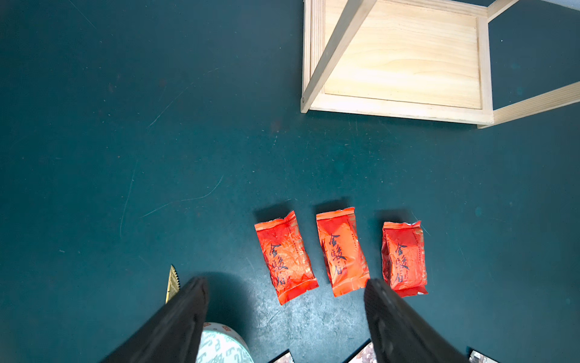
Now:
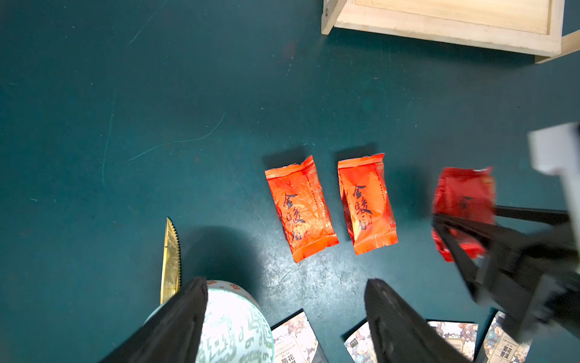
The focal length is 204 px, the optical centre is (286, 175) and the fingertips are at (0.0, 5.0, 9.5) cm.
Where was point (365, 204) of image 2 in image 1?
[339, 251]
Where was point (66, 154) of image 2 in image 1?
[93, 213]
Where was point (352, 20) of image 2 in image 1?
[322, 105]
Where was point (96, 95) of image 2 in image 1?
[121, 165]
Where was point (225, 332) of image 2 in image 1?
out of view
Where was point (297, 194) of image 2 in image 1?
[281, 244]
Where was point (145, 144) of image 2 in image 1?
[157, 203]
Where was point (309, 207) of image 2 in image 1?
[291, 256]
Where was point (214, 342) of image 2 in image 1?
out of view
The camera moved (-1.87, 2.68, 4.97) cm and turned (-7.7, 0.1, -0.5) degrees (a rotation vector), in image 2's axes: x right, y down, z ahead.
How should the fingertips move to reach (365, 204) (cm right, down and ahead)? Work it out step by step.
Same point in image 1: (339, 251)
Lens distortion: small
With the camera's turn undone = (339, 251) rotated by (7.7, -0.1, 0.5) degrees = (336, 222)
Disparity in x = 336 - 365 = -29 px
Pixels from centre = 336 - 286 = 50 px
Depth = (focal length * move right - pixels from centre * move ahead) / disparity = (204 * (-1.87) - 50 * 4.97) / (-29) = (-381.48 - 248.5) / (-29) = -629.98 / (-29) = 21.7 cm
Right of the camera ~ 8.4 cm
Down from the camera ~ 2.9 cm
From the fingertips = (right, down, depth) - fingertips = (8.4, 2.9, 21.7) - (0.0, 5.0, 9.5) = (8.4, -2.1, 12.2) cm
Between the fingers? no
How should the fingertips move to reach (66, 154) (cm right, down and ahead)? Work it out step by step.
Same point in image 1: (93, 213)
Lens distortion: small, but non-square pixels can throw off triangulation
Depth by eye ~ 20.2 cm
Right of the camera ~ -21.9 cm
Down from the camera ~ -1.9 cm
From the fingertips = (right, down, depth) - fingertips = (-21.9, -1.9, 20.2) - (0.0, 5.0, 9.5) = (-21.9, -6.9, 10.7) cm
Between the fingers? no
